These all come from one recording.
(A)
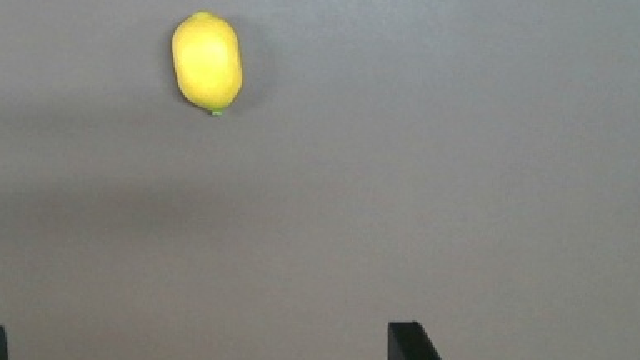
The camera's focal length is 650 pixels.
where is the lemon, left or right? left
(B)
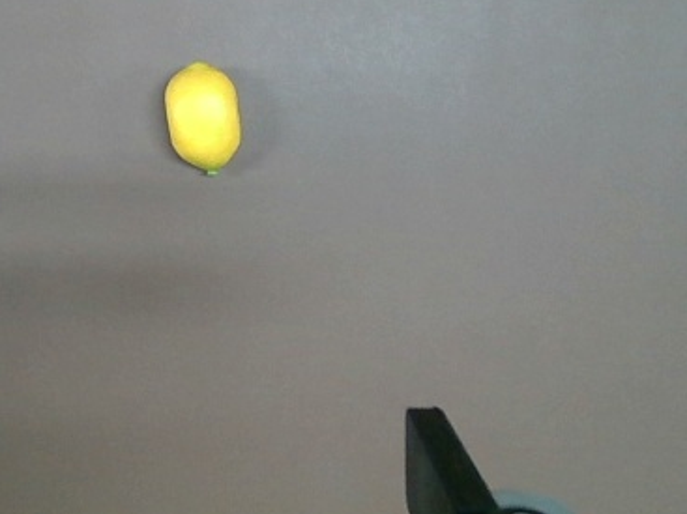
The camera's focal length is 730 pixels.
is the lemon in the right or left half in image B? left
